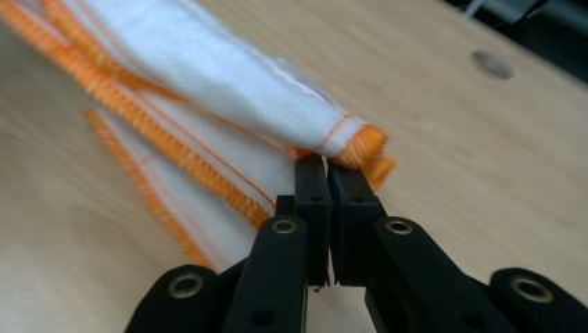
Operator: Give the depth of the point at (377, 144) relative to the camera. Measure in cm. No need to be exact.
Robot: roughly 10 cm
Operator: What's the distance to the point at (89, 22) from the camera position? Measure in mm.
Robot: roughly 106 mm
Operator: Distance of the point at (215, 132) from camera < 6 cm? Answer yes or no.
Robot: no
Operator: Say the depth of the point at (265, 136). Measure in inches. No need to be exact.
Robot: roughly 5 in
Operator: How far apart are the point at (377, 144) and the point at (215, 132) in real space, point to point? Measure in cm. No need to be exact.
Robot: roughly 7 cm
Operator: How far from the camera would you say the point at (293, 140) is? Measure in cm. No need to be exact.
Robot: roughly 11 cm
